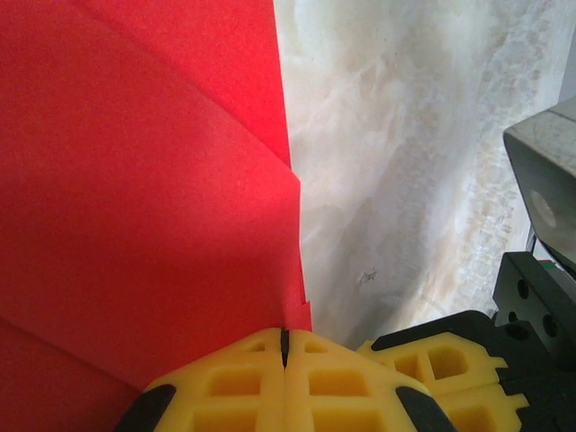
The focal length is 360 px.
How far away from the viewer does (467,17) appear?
14.8 centimetres

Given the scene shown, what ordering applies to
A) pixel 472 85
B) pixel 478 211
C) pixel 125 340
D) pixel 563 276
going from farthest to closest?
pixel 478 211, pixel 472 85, pixel 563 276, pixel 125 340

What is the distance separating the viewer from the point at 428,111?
0.139 meters

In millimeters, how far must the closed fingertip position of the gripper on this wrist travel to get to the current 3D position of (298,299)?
13

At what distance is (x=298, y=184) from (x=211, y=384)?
0.048 m

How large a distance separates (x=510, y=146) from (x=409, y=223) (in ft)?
0.210

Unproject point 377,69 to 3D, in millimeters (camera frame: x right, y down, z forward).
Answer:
(28, -44, 104)

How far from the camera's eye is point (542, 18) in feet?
0.824

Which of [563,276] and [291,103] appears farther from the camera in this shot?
[563,276]

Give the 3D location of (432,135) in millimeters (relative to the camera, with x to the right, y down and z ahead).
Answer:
(63, -35, 147)

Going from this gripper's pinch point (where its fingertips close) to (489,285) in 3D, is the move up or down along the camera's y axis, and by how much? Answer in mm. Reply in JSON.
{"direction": "down", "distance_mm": 29}

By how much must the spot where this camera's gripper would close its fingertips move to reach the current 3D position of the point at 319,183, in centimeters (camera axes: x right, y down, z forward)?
(0.9, -4.4, 0.2)

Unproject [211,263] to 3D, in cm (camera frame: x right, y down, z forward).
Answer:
(-1.4, 0.9, 7.2)

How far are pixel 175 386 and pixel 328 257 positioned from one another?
0.190 feet

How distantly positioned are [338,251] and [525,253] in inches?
2.89

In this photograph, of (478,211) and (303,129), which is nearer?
(303,129)

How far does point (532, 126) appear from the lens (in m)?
0.081

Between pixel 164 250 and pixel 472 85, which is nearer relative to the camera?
pixel 164 250

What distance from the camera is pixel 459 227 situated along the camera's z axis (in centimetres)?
21.0

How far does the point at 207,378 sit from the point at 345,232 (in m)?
0.061

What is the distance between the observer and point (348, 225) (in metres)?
0.112

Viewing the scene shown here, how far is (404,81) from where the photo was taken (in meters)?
0.118

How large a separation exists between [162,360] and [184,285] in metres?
0.015

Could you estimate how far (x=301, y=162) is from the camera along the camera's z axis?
8.8cm

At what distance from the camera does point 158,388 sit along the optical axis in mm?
63

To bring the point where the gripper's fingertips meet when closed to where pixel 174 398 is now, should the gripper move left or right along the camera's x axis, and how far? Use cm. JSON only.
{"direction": "left", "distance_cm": 1.9}

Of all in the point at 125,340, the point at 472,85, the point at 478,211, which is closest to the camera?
the point at 125,340
